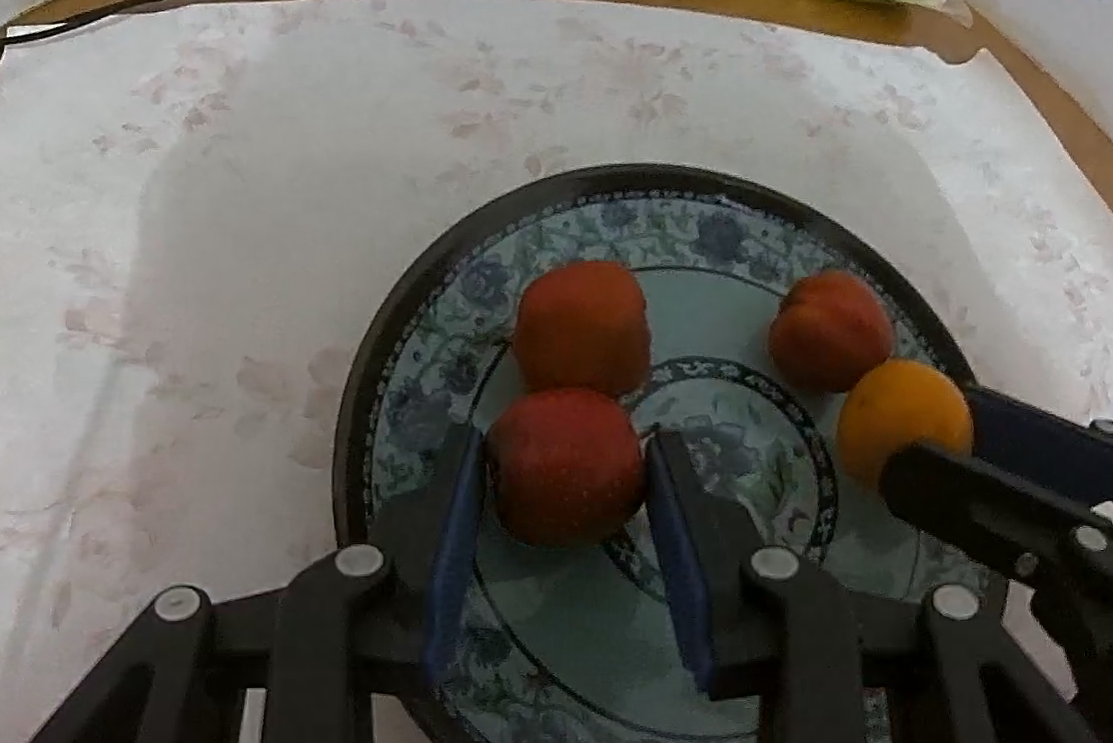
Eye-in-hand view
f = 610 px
Checking: how far is the red fruit at (570, 473) from the blue-patterned plate at (570, 708) in centimeters? Round it. Answer in a sentence. I'd say 5 cm.
Let's figure out how wide the red fruit at (570, 473) is. Measure in centimeters. Round it. Tell me briefly. About 3 cm across.
Work out how far the red fruit at (570, 473) is from the camera's viewpoint. Measure in centimeters. Round it. Tell me briefly. 10 cm from the camera.
What's the distance from my viewpoint to the blue-patterned plate at (570, 708) in centimeters? Round it. Tell me briefly. About 10 cm from the camera.
